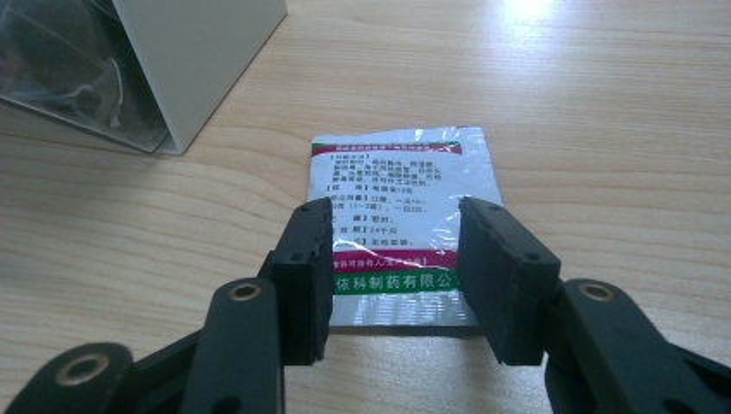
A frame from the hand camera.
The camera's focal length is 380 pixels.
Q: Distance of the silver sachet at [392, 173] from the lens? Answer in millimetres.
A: Relative to the camera, the silver sachet at [392, 173] sits at a depth of 140 millimeters.
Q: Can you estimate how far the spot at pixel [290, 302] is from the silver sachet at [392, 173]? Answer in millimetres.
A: The segment joining the silver sachet at [392, 173] and the spot at pixel [290, 302] has a length of 78 millimeters.
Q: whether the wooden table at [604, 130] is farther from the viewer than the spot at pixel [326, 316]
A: Yes
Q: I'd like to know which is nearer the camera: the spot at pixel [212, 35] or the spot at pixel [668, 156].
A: Between the spot at pixel [212, 35] and the spot at pixel [668, 156], the one closer to the camera is the spot at pixel [668, 156].
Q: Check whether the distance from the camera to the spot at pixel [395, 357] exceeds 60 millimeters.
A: Yes
